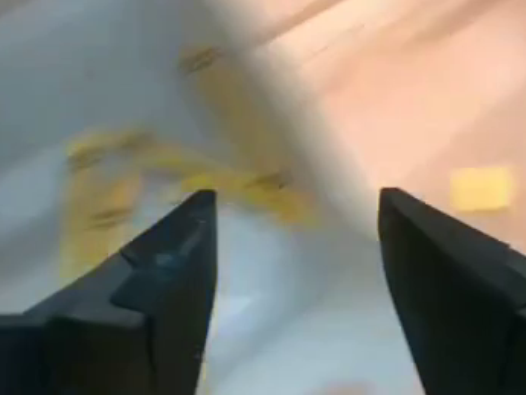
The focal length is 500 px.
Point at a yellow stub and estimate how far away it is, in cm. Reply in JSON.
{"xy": [484, 185], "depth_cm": 25.0}
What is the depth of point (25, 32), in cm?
20.1
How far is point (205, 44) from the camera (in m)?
0.22
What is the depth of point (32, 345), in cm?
3.5
